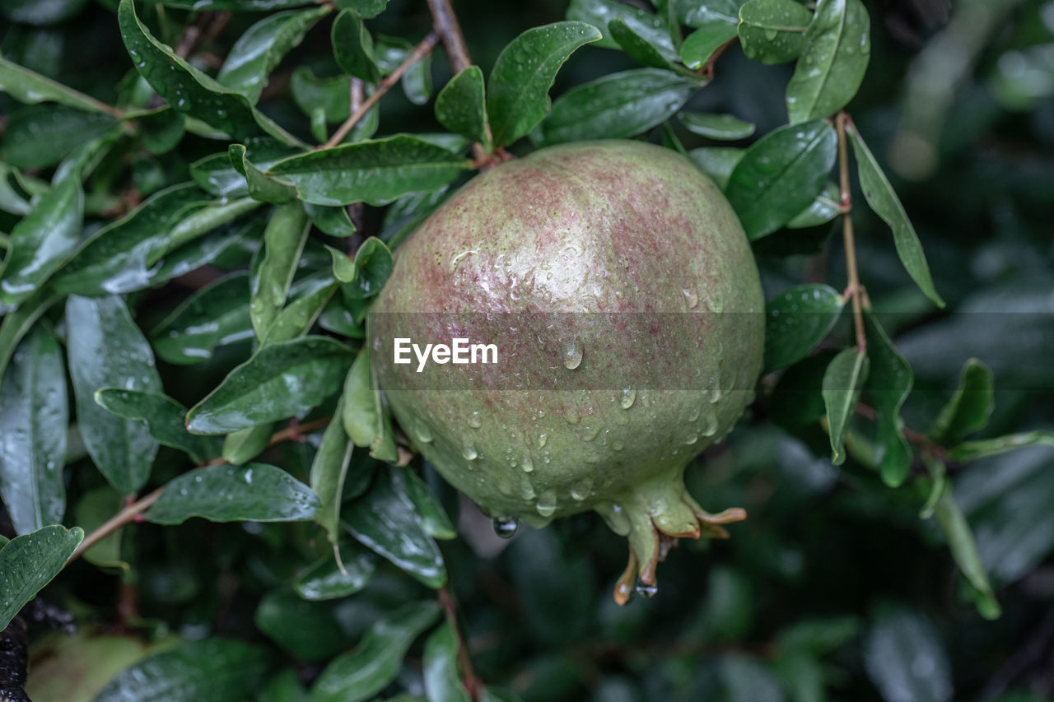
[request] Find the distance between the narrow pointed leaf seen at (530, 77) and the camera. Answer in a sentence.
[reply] From the lens, the narrow pointed leaf seen at (530, 77) is about 24.3cm away.
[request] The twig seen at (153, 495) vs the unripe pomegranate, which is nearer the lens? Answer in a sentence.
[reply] Between the twig seen at (153, 495) and the unripe pomegranate, the one more in the foreground is the unripe pomegranate.
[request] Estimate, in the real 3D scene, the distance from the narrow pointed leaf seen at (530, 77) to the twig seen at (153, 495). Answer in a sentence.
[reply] The real-world distance between the narrow pointed leaf seen at (530, 77) and the twig seen at (153, 495) is approximately 12.5cm.
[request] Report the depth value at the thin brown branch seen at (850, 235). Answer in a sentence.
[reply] The estimated depth of the thin brown branch seen at (850, 235) from the camera is 26.8cm.
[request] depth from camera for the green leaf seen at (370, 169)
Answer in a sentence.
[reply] The range from the camera to the green leaf seen at (370, 169) is 24.8cm.
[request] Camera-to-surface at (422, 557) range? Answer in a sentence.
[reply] Judging by eye, the surface at (422, 557) is 26.9cm from the camera.
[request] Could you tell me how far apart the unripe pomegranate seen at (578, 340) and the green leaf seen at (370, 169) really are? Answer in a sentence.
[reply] From the unripe pomegranate seen at (578, 340) to the green leaf seen at (370, 169) it is 6.0cm.
